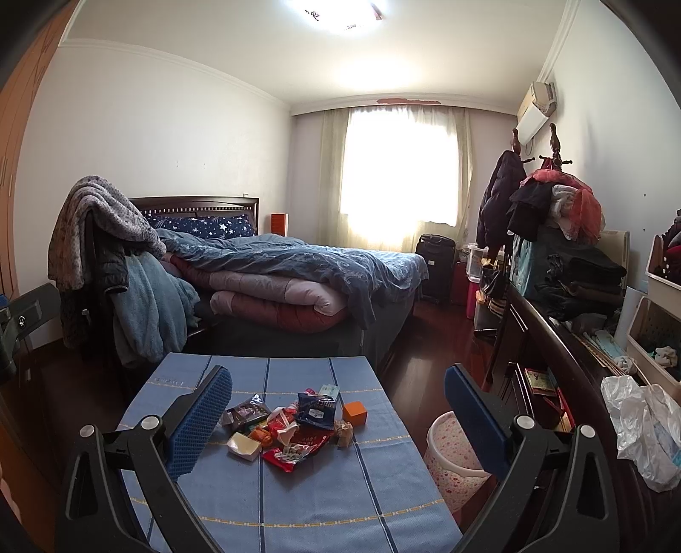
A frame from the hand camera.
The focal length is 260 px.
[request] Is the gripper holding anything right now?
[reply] No, its jaws are open and nothing is held between them.
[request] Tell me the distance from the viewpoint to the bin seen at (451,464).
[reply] 42.1 cm
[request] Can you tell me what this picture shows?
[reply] It shows a cluttered bedroom with an unmade bed, a bright window, piles of clothes, and a cloth-covered table holding a small heap of packets and other little items in front of an open gripper.
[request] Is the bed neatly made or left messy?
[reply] Messy, with rumpled bedding
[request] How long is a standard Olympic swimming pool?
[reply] A standard Olympic swimming pool is 50 metres long.
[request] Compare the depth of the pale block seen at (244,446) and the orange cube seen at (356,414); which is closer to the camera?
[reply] the pale block
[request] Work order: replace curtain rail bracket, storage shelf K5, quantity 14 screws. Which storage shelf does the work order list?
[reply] The work order lists storage shelf K5.
